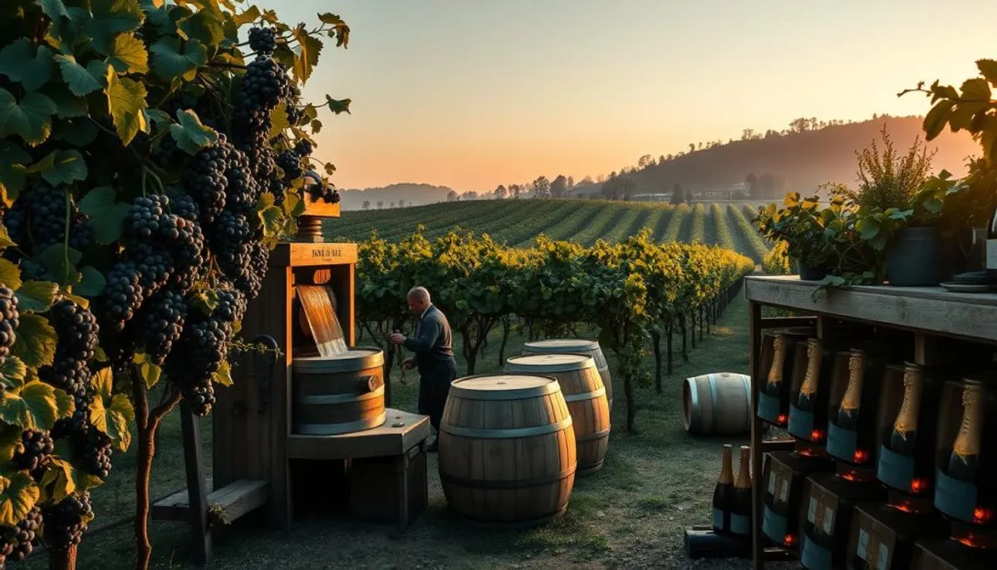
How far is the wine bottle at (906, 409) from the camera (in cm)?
273.4
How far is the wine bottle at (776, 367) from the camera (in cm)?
380.1
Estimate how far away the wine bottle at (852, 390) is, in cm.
307.4
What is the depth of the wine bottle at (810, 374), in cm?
343.6
